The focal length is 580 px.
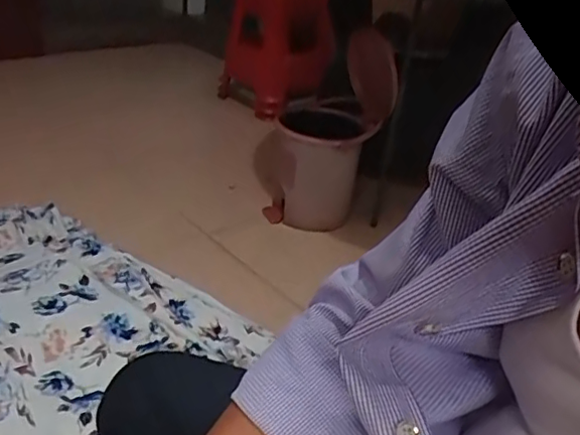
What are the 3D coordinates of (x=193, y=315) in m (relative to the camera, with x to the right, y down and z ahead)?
(-0.189, 0.193, 1.149)

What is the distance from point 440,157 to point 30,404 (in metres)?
0.901

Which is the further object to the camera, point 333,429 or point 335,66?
point 335,66

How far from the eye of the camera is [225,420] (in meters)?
0.370

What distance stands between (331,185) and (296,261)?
222 millimetres

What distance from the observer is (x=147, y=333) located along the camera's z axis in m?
1.120

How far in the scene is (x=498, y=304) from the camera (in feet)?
0.826

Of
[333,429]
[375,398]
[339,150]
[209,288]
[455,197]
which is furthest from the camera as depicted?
[209,288]

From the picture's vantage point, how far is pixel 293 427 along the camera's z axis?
0.355 m

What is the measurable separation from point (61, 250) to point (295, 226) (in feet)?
1.972

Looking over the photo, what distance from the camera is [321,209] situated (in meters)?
1.589

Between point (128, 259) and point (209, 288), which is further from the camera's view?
point (209, 288)

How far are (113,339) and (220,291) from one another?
602 mm

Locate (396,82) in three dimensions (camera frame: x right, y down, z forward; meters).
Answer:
(0.273, -0.348, 1.500)

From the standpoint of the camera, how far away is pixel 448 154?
1.011 feet

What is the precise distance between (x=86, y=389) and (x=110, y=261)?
27.8 cm

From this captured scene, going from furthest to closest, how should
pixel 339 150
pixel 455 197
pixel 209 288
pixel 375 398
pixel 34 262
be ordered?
pixel 209 288, pixel 339 150, pixel 34 262, pixel 455 197, pixel 375 398

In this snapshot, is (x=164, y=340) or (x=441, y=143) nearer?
(x=441, y=143)

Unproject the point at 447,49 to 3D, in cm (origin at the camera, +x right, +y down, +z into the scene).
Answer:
(42.2, -44.9, 156.4)

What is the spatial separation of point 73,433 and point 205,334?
284 mm

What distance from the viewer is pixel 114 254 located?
1.221 m

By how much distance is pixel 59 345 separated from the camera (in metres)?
1.072

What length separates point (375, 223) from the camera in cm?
167.0
